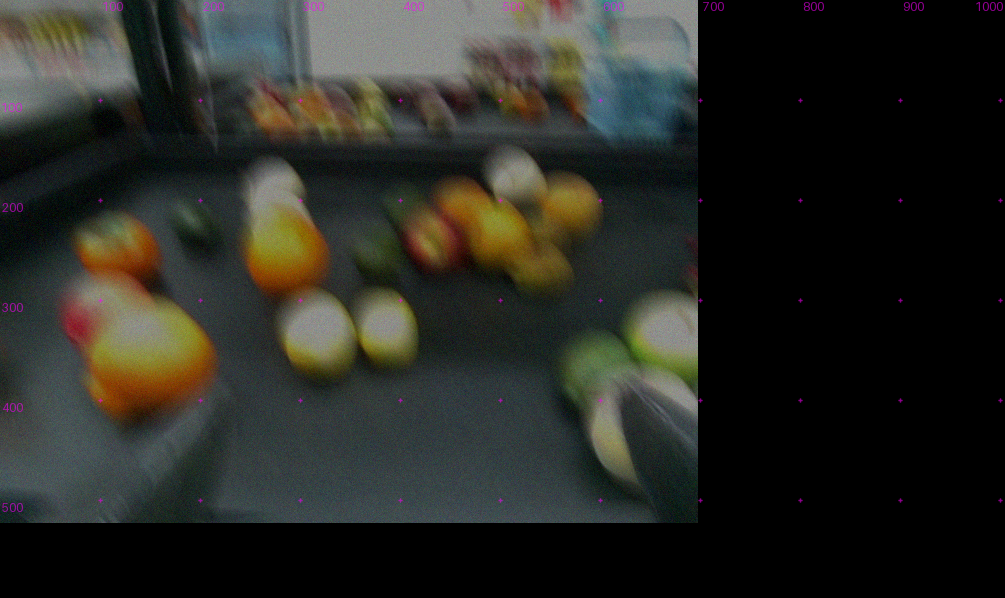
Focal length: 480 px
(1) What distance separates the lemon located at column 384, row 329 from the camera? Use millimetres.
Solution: 472 mm
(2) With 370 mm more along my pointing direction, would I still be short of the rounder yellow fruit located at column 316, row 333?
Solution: no
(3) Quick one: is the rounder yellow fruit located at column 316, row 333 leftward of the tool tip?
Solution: yes
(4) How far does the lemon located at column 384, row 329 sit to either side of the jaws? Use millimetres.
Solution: left 7 mm
